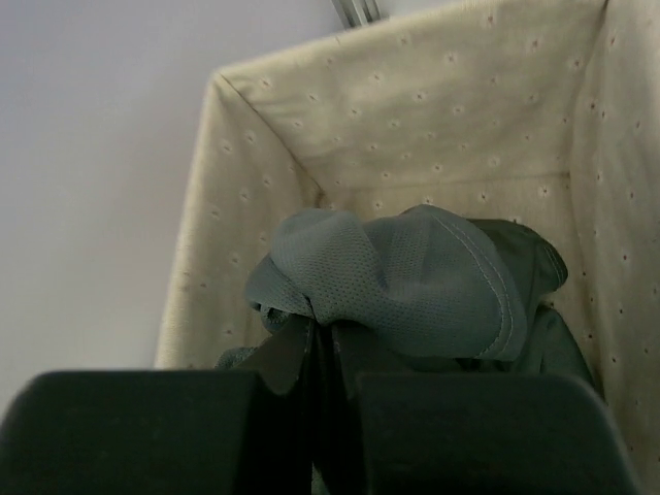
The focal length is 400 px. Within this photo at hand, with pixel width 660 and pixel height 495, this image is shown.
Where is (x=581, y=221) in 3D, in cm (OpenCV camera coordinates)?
(17.7, -2.1, 28.3)

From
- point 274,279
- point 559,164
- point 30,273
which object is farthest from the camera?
point 559,164

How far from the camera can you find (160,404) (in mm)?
32

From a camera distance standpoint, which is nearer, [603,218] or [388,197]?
[603,218]

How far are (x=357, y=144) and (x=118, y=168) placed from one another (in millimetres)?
188

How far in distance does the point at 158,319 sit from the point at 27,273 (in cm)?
13.0

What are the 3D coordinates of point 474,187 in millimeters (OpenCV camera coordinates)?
(126, -56, 353)

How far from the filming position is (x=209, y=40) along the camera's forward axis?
330 mm

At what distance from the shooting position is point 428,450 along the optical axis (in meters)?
0.03

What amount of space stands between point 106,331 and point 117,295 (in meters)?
0.03

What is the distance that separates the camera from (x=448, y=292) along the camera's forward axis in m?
0.13

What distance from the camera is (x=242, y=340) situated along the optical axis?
0.26m

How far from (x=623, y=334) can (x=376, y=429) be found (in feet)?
0.79

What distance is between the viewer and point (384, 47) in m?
0.24

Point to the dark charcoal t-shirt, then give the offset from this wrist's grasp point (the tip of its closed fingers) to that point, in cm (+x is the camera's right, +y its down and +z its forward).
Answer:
(413, 278), offset (2.8, -1.0, -1.8)

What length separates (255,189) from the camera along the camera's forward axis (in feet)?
0.95

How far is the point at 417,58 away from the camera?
0.802ft
